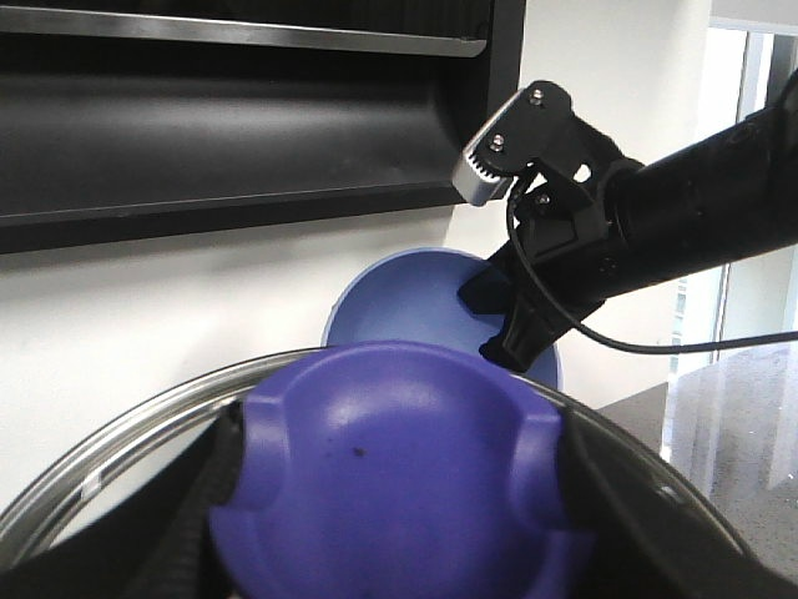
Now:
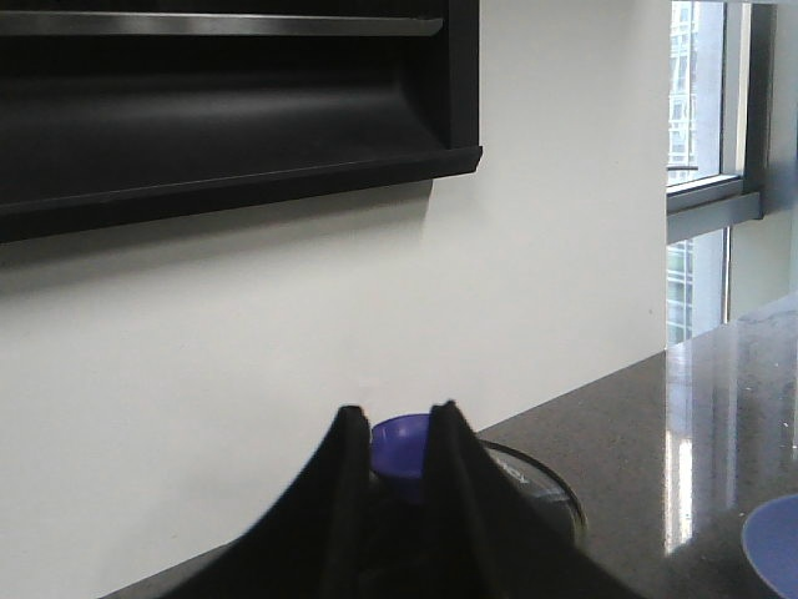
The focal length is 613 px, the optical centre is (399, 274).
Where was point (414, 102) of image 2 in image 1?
[447, 123]
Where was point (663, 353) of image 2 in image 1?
[665, 385]
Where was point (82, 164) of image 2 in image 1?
[101, 173]
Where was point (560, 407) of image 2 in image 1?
hidden
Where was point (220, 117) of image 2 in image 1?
[247, 129]
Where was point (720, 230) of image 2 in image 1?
hidden
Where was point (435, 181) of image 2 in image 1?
[460, 205]
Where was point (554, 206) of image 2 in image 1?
hidden
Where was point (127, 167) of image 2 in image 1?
[148, 179]
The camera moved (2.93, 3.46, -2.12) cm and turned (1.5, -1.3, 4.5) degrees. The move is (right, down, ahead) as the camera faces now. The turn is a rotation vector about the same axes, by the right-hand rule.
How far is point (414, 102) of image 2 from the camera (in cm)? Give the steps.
Match in image 1: (447, 123)
Lens distortion: small
With the camera's turn undone = (447, 123) rotated by (-1.5, 1.3, -4.5) degrees = (449, 136)
Disparity in x = 449 - 414 = 35 px
Pixels from centre = 449 - 399 = 50 px
Depth = (focal length * move right - pixels from centre * move ahead) / disparity = (613 * 2.93 - 50 * (-2.12)) / 35 = (1796.09 - (-106)) / 35 = 1902.09 / 35 = 54.3 cm
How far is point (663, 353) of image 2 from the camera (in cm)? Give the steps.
Match in image 1: (665, 385)
Lens distortion: small
With the camera's turn undone = (665, 385) rotated by (-1.5, 1.3, -4.5) degrees = (692, 381)
Disparity in x = 692 - 663 = 29 px
Pixels from centre = 692 - 399 = 293 px
Depth = (focal length * move right - pixels from centre * move ahead) / disparity = (613 * 2.93 - 293 * (-2.12)) / 29 = (1796.09 - (-621.16)) / 29 = 2417.25 / 29 = 83.4 cm
